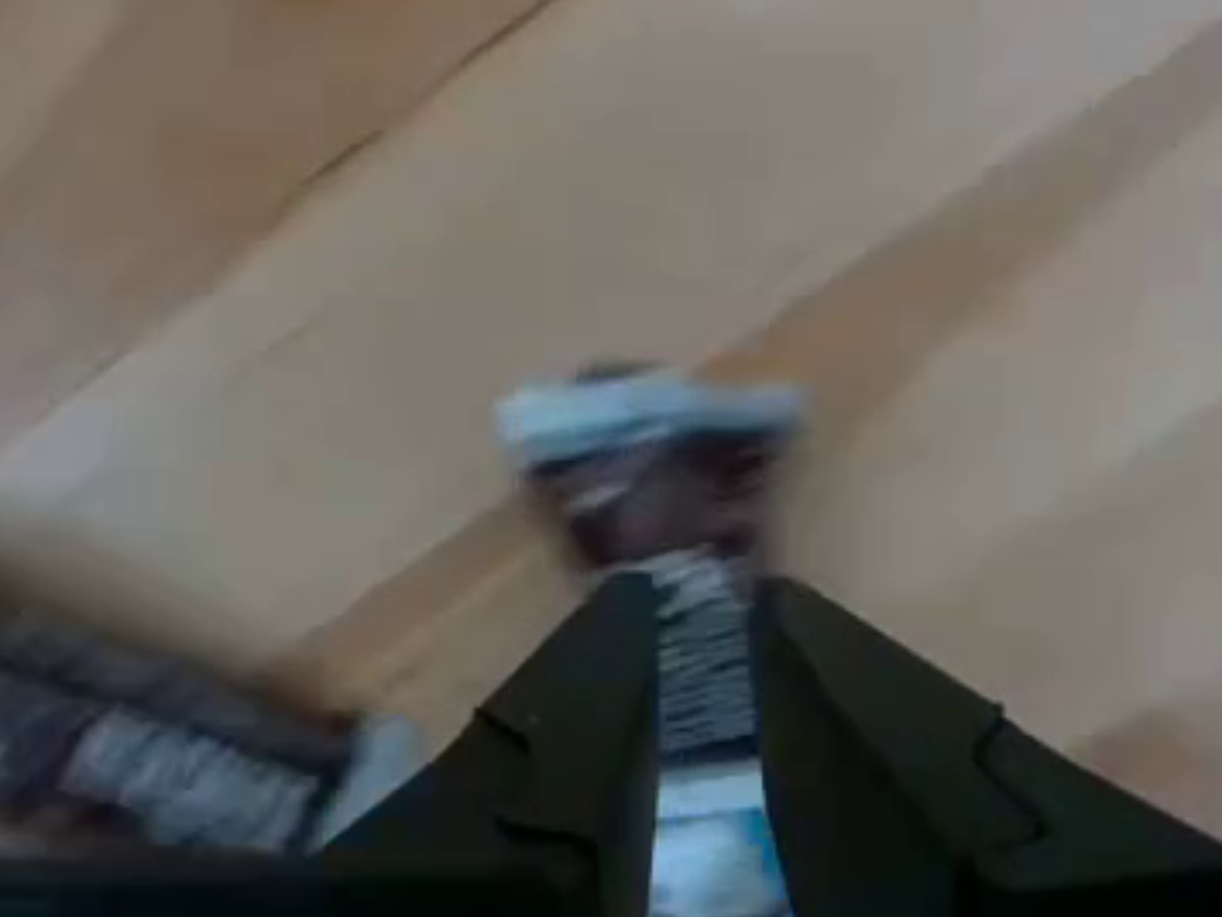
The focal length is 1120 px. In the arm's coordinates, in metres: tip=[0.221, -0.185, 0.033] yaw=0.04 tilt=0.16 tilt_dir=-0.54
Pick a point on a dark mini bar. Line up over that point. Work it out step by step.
Dark mini bar: at (653, 503)
Where the gripper would land: (663, 497)
Gap right in the image ≈ -0.001 m
Gap up in the image ≈ -0.001 m
Image right, in the arm's axes = (cos(yaw), sin(yaw)) = (cos(0.04), sin(0.04)) = (0.999, 0.040)
Image up, in the arm's axes = (-sin(yaw), cos(yaw)) = (-0.040, 0.999)
Move = gap right × image right + gap up × image up = -0.001 × (0.999, 0.040) + (-0.001) × (-0.040, 0.999) = (-0.001, -0.001) m
Target = tip + move = (0.221, -0.185) + (-0.001, -0.001) = (0.220, -0.186) m
Distance to move = √((-0.001)² + (-0.001)²) = 0.001 m
Lined up to begin with (within 0.02 m)? 0.001 < 0.02, so yes
